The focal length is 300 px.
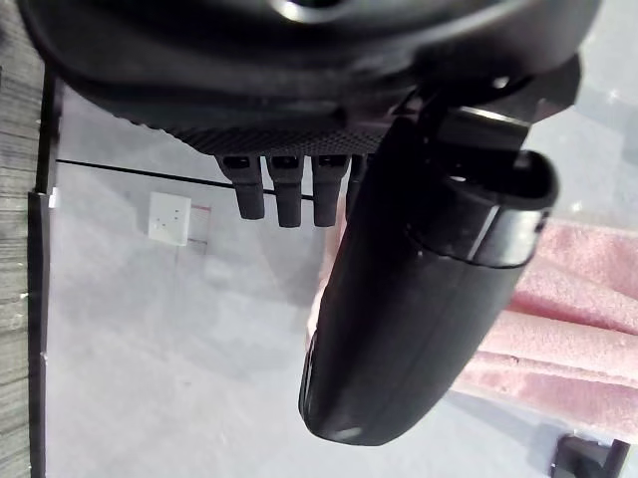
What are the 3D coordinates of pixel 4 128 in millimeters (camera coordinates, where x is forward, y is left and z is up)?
(581, 648, 238)

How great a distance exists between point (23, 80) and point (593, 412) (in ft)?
3.44

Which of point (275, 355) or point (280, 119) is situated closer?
point (280, 119)

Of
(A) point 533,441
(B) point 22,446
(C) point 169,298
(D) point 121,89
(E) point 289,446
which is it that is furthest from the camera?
(B) point 22,446

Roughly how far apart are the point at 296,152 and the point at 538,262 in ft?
1.01

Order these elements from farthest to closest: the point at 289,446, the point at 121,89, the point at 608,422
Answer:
the point at 289,446 → the point at 608,422 → the point at 121,89

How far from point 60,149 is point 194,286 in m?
0.51

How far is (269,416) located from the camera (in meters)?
0.52

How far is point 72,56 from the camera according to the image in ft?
0.14

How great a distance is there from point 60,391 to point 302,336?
74.0 centimetres

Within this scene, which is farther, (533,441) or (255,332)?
(255,332)

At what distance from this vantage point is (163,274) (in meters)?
0.60

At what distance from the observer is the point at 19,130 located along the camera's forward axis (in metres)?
0.60

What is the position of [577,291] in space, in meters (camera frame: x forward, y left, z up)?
(0.290, -0.232, -0.039)

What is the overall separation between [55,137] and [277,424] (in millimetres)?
775

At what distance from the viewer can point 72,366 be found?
737mm

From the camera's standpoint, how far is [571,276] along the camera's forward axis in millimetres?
294

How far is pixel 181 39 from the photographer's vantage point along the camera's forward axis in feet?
0.13

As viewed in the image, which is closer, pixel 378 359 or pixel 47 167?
pixel 378 359

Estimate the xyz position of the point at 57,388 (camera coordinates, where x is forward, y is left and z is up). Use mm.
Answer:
(769, 710, -356)

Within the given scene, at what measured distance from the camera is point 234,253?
0.53 meters

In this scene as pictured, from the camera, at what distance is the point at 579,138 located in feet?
1.11

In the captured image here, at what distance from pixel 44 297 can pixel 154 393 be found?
37.9 cm
